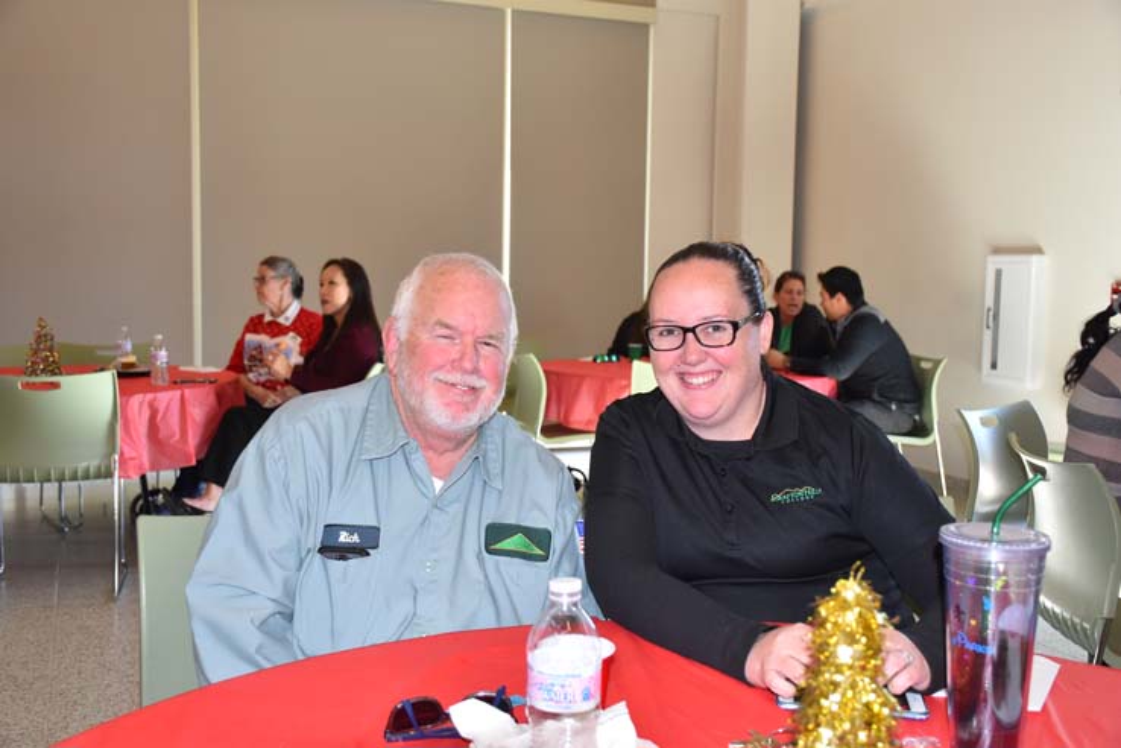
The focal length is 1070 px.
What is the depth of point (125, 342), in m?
6.062
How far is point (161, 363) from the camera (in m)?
5.398
